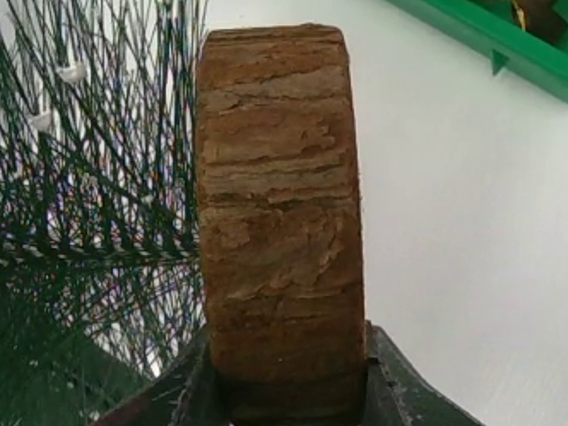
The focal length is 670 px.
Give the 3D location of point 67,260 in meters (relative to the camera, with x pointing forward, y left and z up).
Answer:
(0.152, 0.048, -0.011)

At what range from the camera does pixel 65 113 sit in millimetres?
145

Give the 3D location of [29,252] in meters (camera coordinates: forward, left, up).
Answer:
(0.151, 0.056, -0.009)

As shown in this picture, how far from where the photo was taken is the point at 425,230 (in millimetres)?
386

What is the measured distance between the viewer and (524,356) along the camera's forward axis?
13.62 inches

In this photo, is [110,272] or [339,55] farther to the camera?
[110,272]

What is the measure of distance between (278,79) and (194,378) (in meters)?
0.051

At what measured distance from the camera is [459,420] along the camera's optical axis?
90 millimetres

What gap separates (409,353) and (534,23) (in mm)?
191

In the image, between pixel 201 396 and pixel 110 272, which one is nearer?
pixel 201 396

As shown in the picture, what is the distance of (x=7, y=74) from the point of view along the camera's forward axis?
0.145 metres

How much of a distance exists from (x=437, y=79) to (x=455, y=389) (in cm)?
18.6

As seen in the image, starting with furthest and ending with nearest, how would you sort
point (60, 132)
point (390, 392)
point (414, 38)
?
point (414, 38)
point (60, 132)
point (390, 392)

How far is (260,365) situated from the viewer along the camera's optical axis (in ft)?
0.365

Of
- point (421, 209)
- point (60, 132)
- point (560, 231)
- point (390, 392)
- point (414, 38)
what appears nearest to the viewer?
point (390, 392)

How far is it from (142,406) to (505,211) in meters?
0.314

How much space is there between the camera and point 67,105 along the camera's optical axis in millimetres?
146

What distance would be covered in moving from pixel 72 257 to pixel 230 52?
6.4 centimetres

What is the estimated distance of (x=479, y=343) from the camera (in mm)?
356

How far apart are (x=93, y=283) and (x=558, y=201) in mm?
287

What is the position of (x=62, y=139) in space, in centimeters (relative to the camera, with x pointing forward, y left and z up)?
(14.7, 4.7, 1.6)

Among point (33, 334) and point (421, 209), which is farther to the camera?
point (421, 209)

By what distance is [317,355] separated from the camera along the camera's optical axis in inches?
4.37
